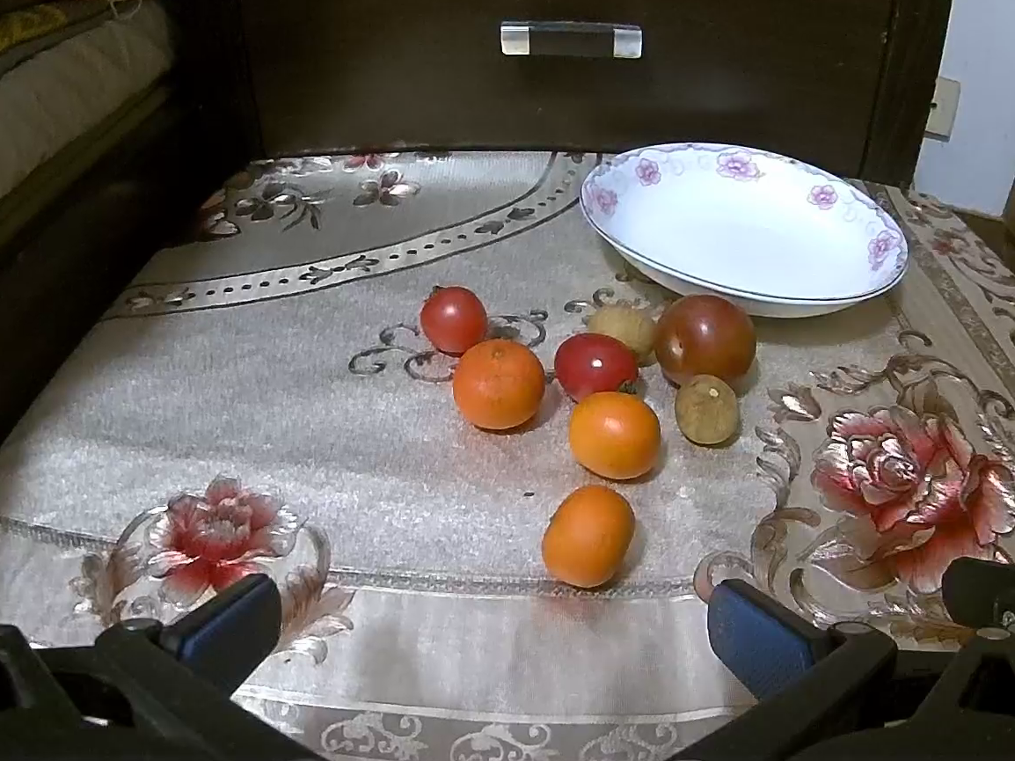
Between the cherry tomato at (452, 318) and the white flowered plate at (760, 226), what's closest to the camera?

The cherry tomato.

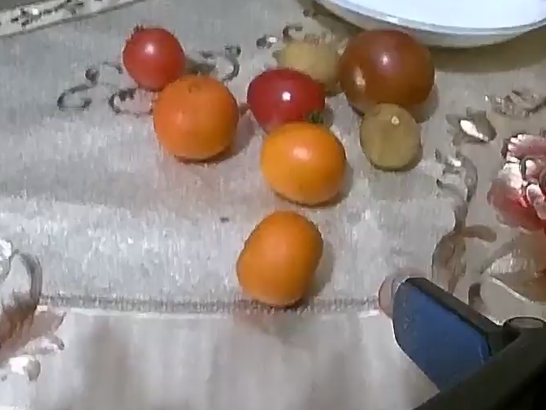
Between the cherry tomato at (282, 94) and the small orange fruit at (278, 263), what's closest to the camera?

The small orange fruit.

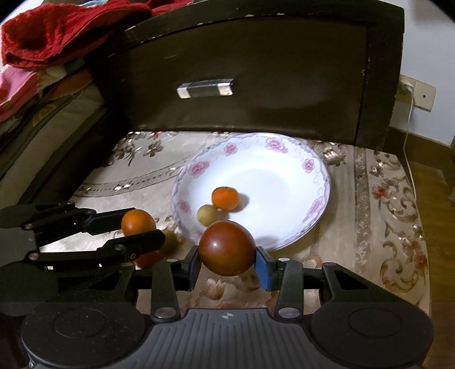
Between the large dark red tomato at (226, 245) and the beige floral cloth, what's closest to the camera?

The large dark red tomato.

